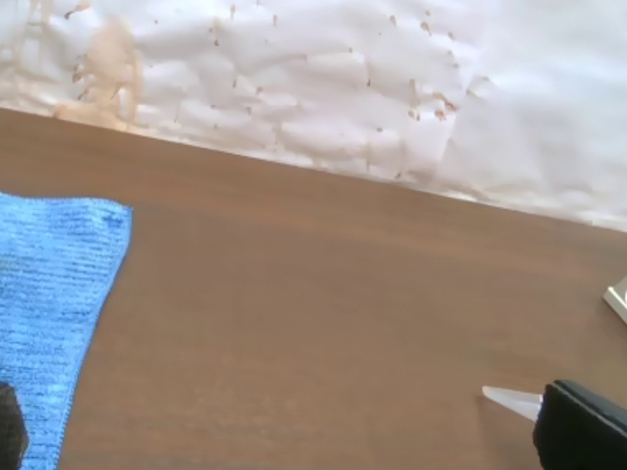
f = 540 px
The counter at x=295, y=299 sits forty-two centimetres from the camera.
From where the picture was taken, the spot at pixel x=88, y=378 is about thirty centimetres away.
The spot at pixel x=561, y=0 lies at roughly sixty centimetres from the camera.
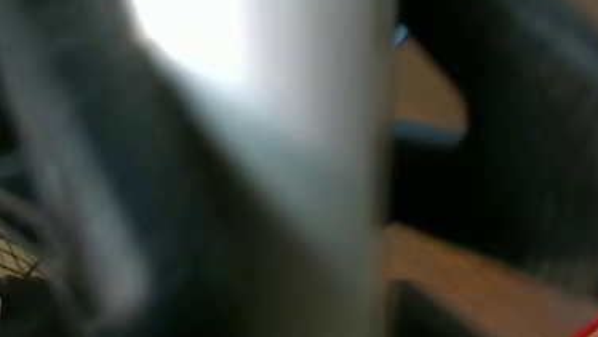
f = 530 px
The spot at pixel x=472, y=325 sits thirty-five centimetres from the camera.
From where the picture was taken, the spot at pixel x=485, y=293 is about thirty-six centimetres away.
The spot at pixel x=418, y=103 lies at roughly forty-four centimetres from the camera.
